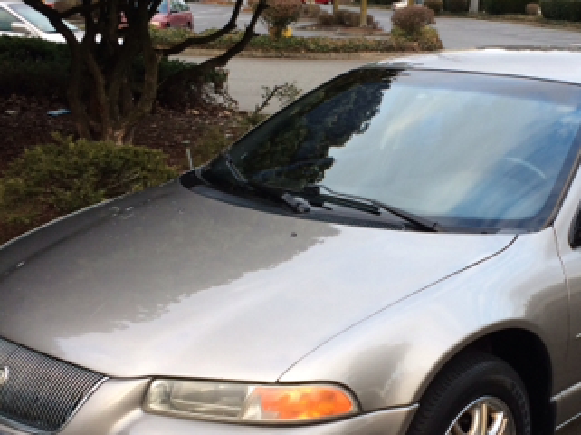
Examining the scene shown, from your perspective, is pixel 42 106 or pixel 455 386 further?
pixel 42 106

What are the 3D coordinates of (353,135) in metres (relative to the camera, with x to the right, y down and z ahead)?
(0.26, -0.34, 4.15)

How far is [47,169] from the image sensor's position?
6.05m

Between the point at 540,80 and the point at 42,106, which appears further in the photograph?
the point at 42,106

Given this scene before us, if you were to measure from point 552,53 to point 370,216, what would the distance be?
1.65 metres

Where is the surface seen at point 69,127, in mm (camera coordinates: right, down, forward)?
(-2101, -849, 9906)

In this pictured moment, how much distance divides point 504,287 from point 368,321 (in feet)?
1.83

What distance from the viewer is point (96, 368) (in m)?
2.82

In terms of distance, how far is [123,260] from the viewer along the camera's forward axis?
3399 millimetres

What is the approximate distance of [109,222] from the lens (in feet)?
12.6

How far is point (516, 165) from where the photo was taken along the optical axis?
371 cm

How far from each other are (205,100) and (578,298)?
8.93 m

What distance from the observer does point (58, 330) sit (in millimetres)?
2992

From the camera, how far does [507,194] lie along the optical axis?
362 cm

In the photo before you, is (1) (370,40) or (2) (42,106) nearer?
(2) (42,106)

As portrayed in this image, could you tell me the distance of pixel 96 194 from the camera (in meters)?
6.04

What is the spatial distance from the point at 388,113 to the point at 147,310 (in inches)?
63.7

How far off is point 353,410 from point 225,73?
29.3 feet

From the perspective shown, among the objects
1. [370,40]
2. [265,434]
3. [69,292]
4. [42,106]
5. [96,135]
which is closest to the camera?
[265,434]

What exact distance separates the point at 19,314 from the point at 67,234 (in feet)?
2.22

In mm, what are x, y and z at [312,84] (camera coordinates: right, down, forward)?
(398, -2359, 18073)

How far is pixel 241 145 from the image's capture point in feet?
14.8

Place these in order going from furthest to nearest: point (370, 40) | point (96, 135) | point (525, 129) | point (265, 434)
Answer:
point (370, 40), point (96, 135), point (525, 129), point (265, 434)
